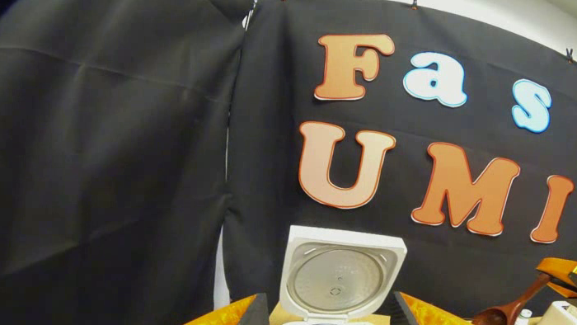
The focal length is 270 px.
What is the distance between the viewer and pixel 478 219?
703mm

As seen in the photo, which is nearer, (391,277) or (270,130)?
(391,277)

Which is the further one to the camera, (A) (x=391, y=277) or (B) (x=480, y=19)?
(B) (x=480, y=19)

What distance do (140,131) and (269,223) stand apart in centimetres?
63.3

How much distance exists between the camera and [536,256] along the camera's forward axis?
0.60 meters

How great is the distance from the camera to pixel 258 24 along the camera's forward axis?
3.282 ft

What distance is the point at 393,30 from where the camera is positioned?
843 millimetres

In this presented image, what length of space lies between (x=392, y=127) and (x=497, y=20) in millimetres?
821

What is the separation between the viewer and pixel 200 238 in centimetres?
88.7

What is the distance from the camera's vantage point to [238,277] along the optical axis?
1011mm

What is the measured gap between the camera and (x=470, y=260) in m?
0.71

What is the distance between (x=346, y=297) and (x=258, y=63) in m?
0.96

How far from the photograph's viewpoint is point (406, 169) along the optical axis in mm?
804

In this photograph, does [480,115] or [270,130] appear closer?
[480,115]

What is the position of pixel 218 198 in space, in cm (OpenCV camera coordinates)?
(-27.1, 15.0, 98.4)

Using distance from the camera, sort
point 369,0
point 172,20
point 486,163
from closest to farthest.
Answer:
point 172,20, point 486,163, point 369,0

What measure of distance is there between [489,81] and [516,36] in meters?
0.35

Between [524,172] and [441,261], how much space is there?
1.574 feet

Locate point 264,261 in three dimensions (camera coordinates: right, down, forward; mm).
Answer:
(-110, 453, 1013)

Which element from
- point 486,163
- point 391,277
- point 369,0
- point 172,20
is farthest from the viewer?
point 369,0

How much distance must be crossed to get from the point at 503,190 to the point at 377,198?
1.495ft

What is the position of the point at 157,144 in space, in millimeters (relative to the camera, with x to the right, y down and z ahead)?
(-354, -62, 652)

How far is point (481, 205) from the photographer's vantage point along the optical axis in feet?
2.30
